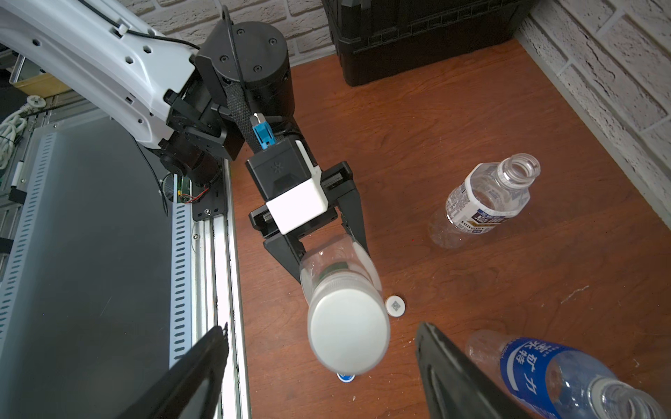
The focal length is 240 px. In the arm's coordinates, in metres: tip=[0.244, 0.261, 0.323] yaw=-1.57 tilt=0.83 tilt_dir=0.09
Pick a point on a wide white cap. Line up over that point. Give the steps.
Wide white cap: pixel (348, 335)
Where the gripper would land: (327, 336)
Error right in the picture ≈ 0.009 m
Error up in the picture ≈ 0.000 m
Picture right, in the arm's axes = (cos(yaw), sin(yaw)) = (cos(-1.57), sin(-1.57)) = (0.001, -1.000)
Picture up, in the arm's axes = (-sin(yaw), cos(yaw)) = (1.000, 0.001)
Move = error right × picture right + error up × picture up = 0.009 × (0.001, -1.000) + 0.000 × (1.000, 0.001) = (0.000, -0.009) m
Goal = tip + move = (0.244, 0.261) + (0.000, -0.009) = (0.244, 0.252) m
Distance to move = √(0.000² + (-0.009)²) = 0.009 m
Lined up before the move (within 0.02 m)? 0.009 < 0.02, so yes
